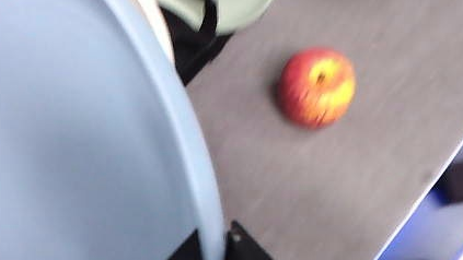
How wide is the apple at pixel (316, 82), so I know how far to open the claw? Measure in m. 0.073 meters
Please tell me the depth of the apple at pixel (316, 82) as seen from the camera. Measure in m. 0.468 meters
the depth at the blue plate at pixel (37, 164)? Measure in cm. 18.1 centimeters
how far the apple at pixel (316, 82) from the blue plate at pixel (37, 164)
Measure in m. 0.333 meters
